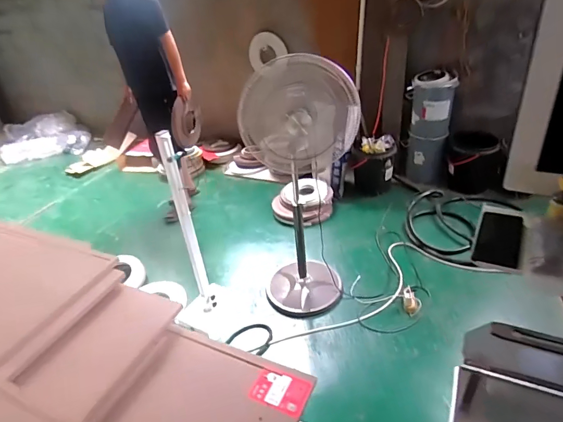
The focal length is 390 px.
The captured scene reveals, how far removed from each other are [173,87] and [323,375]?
2.03 meters

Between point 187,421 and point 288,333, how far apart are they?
4.148 feet

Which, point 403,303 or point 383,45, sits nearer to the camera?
point 403,303

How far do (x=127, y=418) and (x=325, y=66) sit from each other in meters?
1.33

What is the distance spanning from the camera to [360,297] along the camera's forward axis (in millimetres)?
2118

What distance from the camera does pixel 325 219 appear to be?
9.401 feet

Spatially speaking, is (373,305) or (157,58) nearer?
(373,305)

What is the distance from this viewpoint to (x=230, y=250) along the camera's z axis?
2607mm

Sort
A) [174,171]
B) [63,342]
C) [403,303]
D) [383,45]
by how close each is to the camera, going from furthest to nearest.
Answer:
1. [383,45]
2. [403,303]
3. [174,171]
4. [63,342]

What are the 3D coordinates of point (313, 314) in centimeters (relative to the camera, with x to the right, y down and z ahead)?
(17.4, 56.4, 209.7)

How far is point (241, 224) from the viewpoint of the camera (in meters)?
2.85

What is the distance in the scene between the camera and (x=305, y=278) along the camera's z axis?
2174 mm

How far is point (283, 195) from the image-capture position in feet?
9.56

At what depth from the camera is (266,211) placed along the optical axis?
291.3cm

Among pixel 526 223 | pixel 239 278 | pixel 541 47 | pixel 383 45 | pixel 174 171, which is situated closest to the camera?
pixel 541 47

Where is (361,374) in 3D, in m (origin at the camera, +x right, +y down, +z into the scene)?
(0.381, 0.777, 1.822)

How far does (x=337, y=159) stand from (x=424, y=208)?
71.9 cm

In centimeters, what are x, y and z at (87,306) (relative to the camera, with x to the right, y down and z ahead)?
(-48.2, 23.9, 96.1)

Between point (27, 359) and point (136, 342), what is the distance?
22.1 centimetres

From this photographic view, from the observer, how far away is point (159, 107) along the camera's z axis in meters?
2.68

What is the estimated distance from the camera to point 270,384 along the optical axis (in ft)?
2.75

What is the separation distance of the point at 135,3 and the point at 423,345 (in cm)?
248.5
